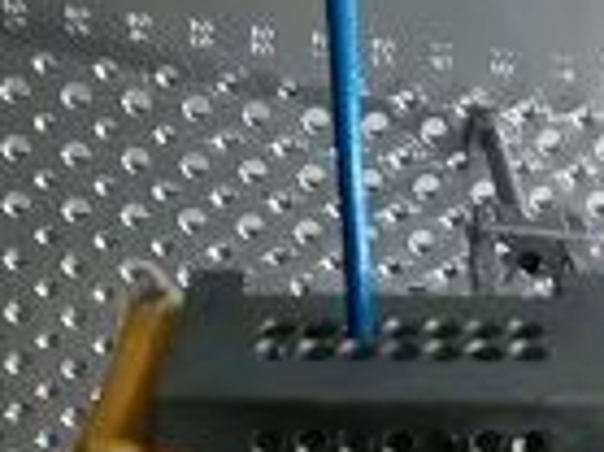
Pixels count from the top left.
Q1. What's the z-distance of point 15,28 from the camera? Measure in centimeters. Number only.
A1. 46.9

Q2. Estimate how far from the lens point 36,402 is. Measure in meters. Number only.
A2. 0.526

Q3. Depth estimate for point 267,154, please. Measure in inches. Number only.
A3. 19.1

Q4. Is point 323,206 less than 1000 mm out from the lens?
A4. Yes

